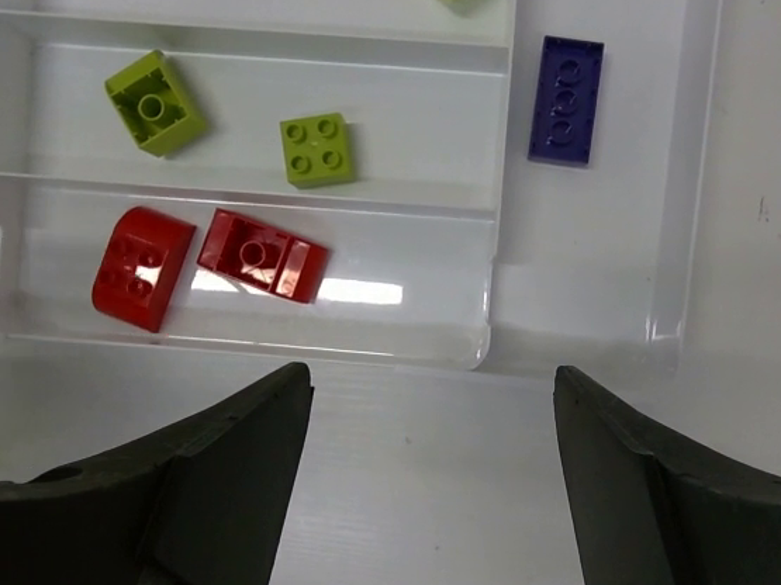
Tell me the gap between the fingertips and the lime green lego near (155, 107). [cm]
About 23.7 centimeters
